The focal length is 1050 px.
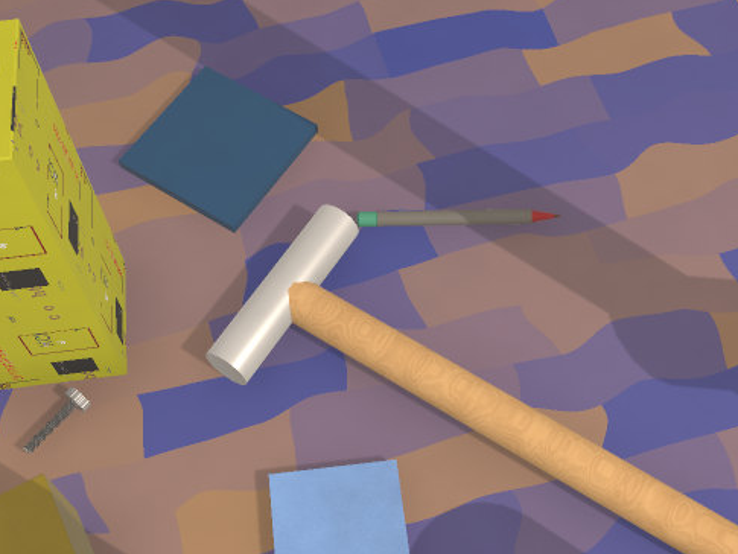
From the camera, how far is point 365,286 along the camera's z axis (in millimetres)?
600

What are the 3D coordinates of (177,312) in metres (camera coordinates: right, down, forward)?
(-0.109, 0.020, 0.593)

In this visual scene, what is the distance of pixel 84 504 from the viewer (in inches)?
21.31

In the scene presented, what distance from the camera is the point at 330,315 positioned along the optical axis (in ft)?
1.85

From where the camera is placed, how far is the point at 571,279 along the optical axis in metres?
0.60

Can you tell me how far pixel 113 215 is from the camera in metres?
0.62

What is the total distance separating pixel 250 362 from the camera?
1.824ft

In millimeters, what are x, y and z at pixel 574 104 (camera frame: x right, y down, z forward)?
(128, -108, 659)

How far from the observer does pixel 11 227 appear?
434mm

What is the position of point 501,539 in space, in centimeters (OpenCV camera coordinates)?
(6.6, 13.1, 53.1)

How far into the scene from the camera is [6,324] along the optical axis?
507mm

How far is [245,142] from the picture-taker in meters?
0.64
